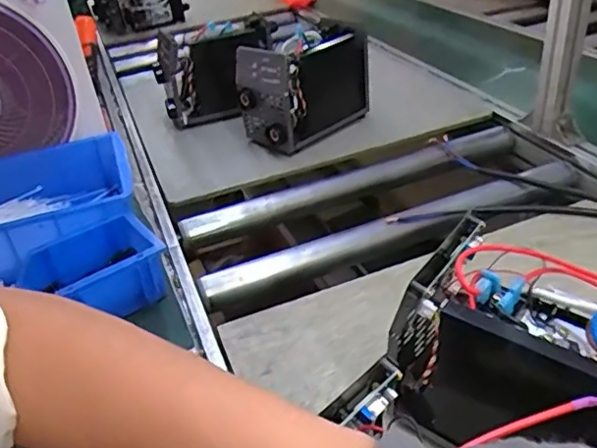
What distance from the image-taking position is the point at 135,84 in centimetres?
142.6

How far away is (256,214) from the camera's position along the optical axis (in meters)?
0.879

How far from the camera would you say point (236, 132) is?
1.048 meters

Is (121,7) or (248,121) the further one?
(121,7)

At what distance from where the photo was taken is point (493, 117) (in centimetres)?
102.2

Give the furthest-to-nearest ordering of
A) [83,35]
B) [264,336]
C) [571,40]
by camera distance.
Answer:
[83,35] → [571,40] → [264,336]

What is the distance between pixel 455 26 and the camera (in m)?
1.626

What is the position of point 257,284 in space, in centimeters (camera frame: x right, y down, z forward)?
(-5.3, 7.9, 74.6)

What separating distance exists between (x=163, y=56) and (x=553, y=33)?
67.5 cm

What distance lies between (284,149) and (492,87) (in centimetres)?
52.6

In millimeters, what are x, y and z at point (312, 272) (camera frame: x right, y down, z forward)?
(19, 66, 772)

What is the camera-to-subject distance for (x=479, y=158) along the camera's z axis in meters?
0.981

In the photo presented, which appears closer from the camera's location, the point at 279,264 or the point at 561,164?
the point at 279,264

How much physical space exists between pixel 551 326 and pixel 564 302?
2.7 centimetres

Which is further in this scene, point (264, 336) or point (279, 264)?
point (279, 264)

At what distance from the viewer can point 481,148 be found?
97.2cm

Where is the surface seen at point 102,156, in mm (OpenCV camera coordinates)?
(-287, -99, 834)

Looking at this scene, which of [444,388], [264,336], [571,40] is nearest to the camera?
[444,388]

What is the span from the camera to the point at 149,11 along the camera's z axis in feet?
5.897

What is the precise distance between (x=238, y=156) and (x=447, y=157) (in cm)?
35.5

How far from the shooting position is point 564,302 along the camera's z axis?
0.419 meters

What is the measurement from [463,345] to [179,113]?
2.574ft

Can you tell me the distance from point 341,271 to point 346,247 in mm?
42
